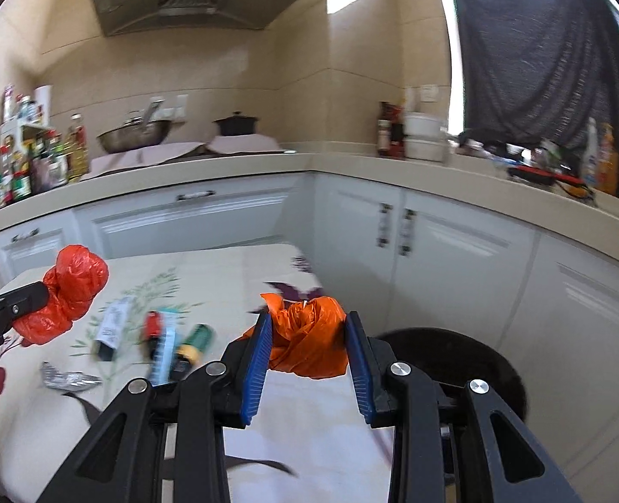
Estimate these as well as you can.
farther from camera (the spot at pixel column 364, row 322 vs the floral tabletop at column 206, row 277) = spot at pixel column 364, row 322
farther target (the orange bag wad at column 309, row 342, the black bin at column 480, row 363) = black bin
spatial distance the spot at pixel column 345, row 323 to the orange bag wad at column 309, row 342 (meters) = 0.018
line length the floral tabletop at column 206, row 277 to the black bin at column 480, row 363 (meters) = 0.473
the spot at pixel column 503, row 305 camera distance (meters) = 0.425
